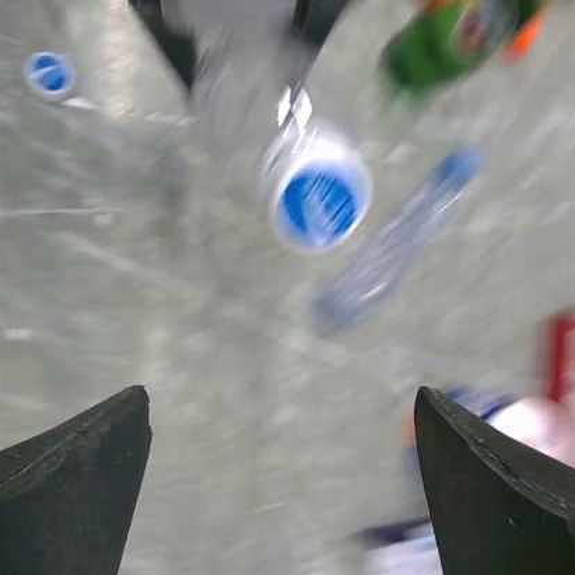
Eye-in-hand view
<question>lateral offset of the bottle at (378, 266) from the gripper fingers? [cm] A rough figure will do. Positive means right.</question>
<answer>8</answer>
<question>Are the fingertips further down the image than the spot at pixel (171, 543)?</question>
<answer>no</answer>
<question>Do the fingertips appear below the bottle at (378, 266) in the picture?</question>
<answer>yes</answer>
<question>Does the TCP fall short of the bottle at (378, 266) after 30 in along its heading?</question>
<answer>no</answer>
